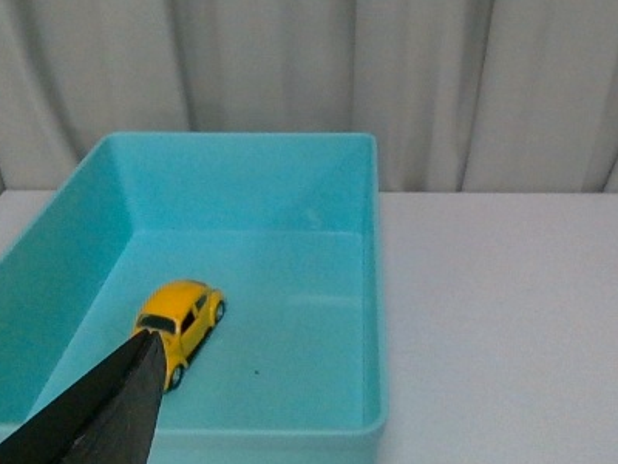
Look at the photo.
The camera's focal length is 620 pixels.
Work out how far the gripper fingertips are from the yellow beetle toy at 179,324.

Approx. 12.9 in.

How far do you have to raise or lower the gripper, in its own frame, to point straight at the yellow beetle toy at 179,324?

Down: 7.8 in.

